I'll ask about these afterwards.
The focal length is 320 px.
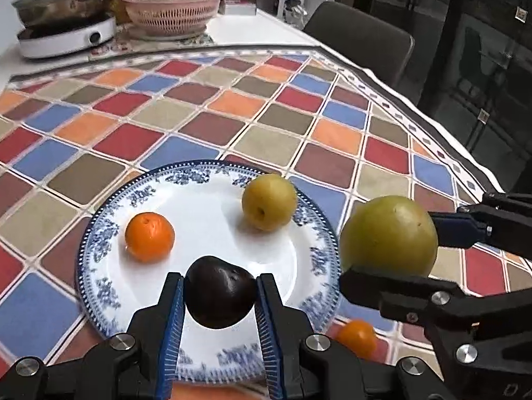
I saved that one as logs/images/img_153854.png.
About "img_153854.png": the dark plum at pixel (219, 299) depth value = 10.9 centimetres
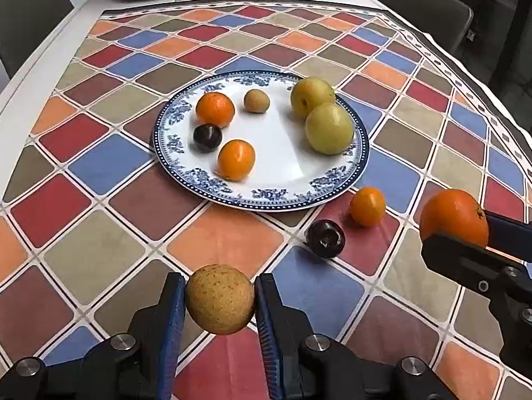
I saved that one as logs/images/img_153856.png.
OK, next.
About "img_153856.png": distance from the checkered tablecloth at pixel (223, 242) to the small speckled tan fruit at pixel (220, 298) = 14.3 centimetres
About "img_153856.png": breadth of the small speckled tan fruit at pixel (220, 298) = 2.4 centimetres
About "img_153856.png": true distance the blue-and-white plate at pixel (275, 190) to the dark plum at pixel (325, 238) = 6.5 centimetres
